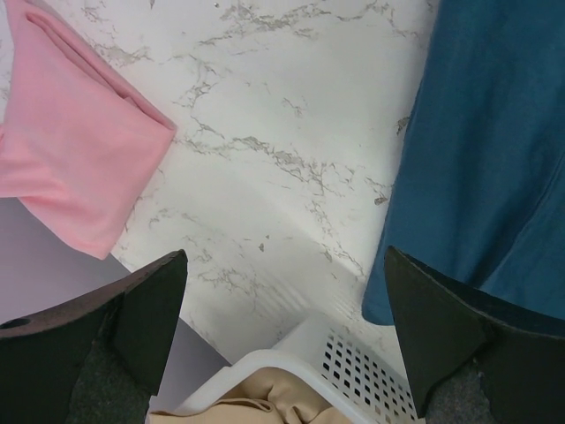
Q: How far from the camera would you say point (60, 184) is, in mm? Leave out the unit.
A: 383
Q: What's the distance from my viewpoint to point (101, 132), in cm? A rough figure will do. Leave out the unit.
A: 33
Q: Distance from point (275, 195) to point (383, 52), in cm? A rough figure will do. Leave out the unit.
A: 14
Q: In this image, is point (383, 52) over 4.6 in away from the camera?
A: Yes.
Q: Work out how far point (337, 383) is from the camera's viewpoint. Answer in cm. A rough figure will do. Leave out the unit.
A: 26
